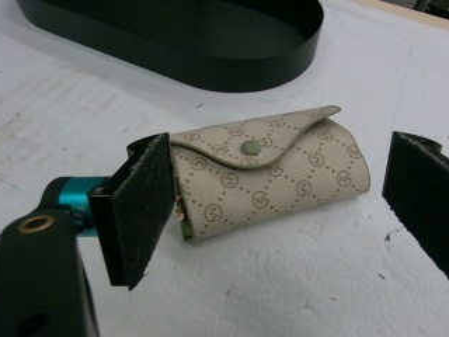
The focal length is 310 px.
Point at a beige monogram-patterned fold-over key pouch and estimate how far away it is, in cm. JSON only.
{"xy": [268, 166], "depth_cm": 15.7}
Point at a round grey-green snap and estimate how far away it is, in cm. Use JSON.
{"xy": [250, 146], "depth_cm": 15.6}
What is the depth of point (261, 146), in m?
0.16
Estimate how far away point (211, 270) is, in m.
0.15
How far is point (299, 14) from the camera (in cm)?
29.3
